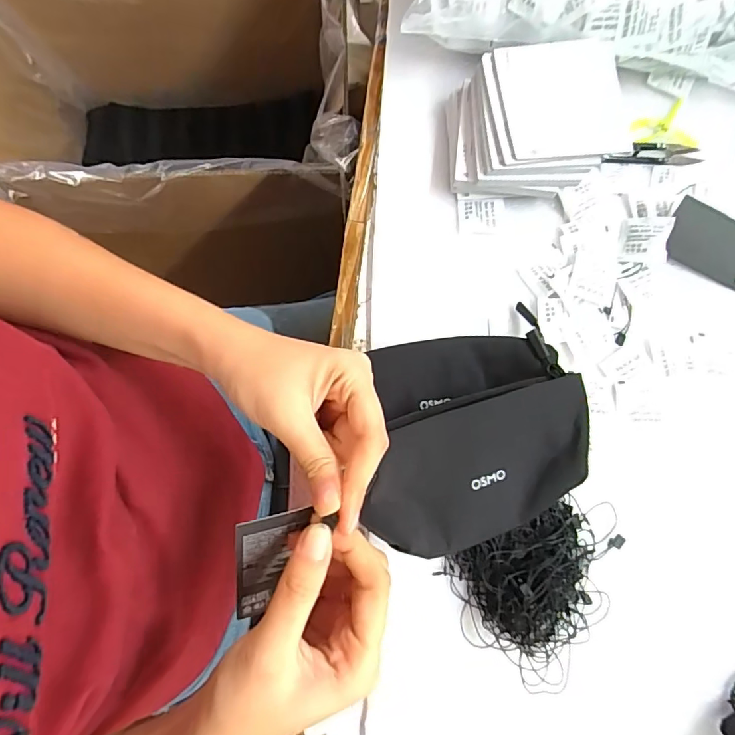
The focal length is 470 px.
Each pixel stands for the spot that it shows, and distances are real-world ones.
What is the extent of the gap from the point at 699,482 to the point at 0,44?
43.60 inches

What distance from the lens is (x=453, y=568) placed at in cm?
36.5

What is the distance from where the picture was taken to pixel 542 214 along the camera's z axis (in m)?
0.435

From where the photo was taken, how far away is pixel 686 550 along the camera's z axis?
37.9cm

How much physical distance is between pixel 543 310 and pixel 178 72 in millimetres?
940

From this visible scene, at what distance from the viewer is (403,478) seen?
310 mm

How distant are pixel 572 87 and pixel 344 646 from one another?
483mm

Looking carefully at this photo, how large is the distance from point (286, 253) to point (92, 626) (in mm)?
565

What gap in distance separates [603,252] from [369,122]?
25.1 centimetres

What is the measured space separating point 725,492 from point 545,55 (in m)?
0.402

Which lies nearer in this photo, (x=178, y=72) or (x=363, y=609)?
(x=363, y=609)

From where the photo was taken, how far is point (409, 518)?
308 mm

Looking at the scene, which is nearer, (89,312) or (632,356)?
(89,312)

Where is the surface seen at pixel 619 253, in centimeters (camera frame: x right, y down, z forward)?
(22.4, -10.2, 42.2)

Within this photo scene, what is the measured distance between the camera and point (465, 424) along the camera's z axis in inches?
12.70

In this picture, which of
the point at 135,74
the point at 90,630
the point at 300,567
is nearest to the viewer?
the point at 300,567

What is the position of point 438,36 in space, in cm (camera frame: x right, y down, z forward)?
(6.4, -29.7, 42.4)

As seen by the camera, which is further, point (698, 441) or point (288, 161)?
point (288, 161)

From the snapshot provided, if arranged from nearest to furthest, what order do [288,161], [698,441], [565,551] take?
1. [565,551]
2. [698,441]
3. [288,161]

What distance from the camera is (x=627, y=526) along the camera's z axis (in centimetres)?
37.6

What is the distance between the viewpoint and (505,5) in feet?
1.352

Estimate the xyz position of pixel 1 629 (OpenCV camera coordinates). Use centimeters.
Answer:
(-14.6, 10.5, 18.9)

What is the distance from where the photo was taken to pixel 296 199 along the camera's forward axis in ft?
2.149
